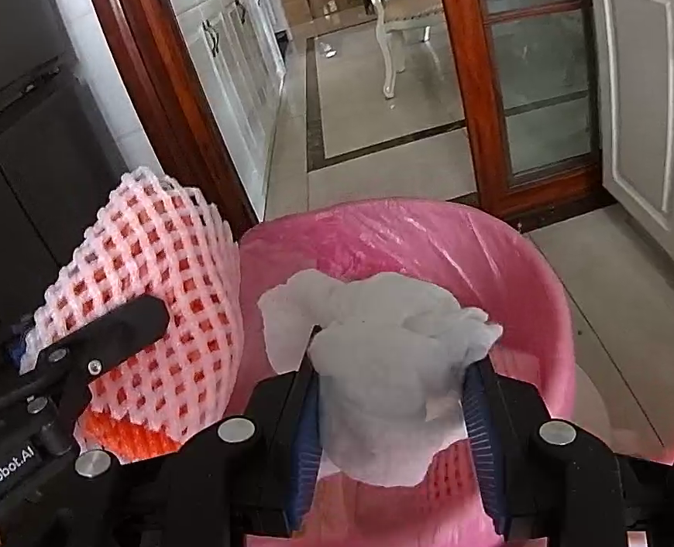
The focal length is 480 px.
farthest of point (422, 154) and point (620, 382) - Point (422, 154)
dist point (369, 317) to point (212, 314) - 8.5 cm
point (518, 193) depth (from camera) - 125.4 cm
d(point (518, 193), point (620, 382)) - 63.3 cm
